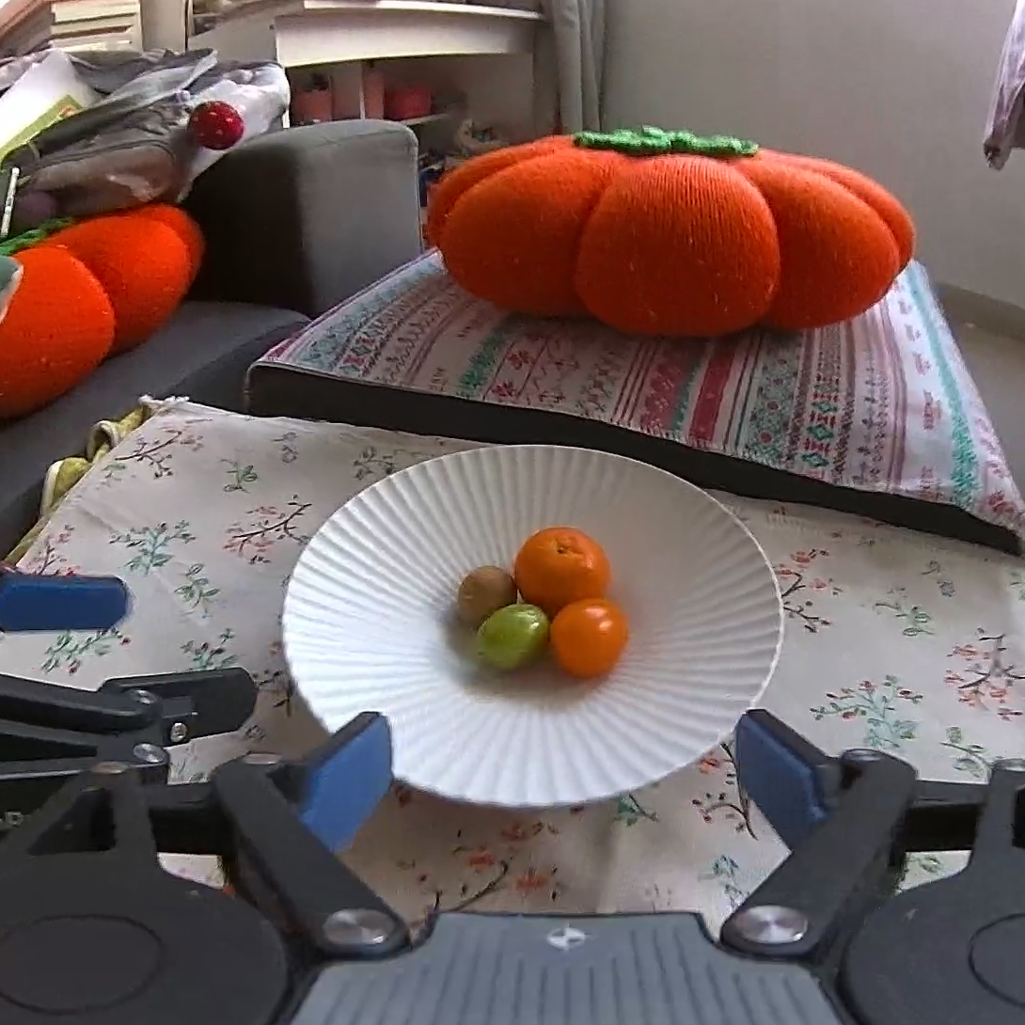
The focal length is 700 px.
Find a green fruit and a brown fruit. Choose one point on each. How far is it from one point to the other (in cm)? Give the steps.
Green fruit: at (511, 636), depth ≈ 29.2 cm
Brown fruit: at (487, 595), depth ≈ 31.3 cm
Gap in the image plane ≈ 2.0 cm
Depth gap = 31.3 - 29.2 = 2.1 cm
Total distance = √(gap in the image plane² + depth gap²) = √(2.0² + 2.1²) = 2.9 cm
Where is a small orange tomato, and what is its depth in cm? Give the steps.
Location: (589, 638)
Edges: (589, 599), (589, 680)
Size in pixels = 680 - 599 = 81 px
Real size ≈ 3.4 cm
Depth = focal length × real size / size in pixels = 700 × 3.4 / 81 = 29.4 cm
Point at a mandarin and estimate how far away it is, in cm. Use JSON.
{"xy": [562, 567], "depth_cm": 30.8}
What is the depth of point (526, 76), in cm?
160.6
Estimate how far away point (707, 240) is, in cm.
35.7
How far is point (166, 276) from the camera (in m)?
0.47
